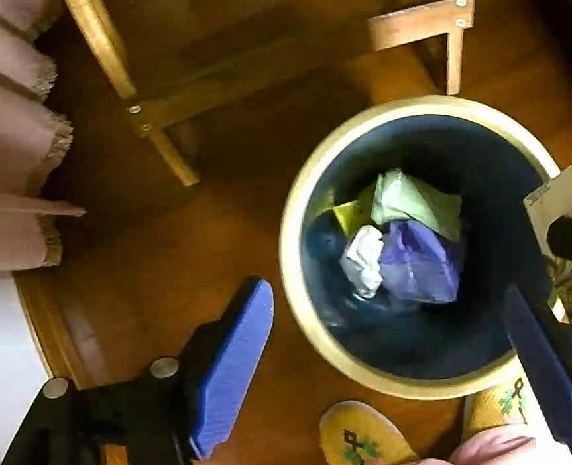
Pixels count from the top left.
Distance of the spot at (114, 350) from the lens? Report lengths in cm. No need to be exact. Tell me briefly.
That's 57 centimetres.
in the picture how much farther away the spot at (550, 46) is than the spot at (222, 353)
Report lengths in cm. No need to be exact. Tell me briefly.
The gap is 39 centimetres.
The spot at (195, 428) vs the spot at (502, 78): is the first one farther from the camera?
No.
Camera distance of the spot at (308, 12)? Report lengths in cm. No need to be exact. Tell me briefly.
Approximately 55 centimetres.
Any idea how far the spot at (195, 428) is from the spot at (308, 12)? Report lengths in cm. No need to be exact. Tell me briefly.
About 60 centimetres apart.
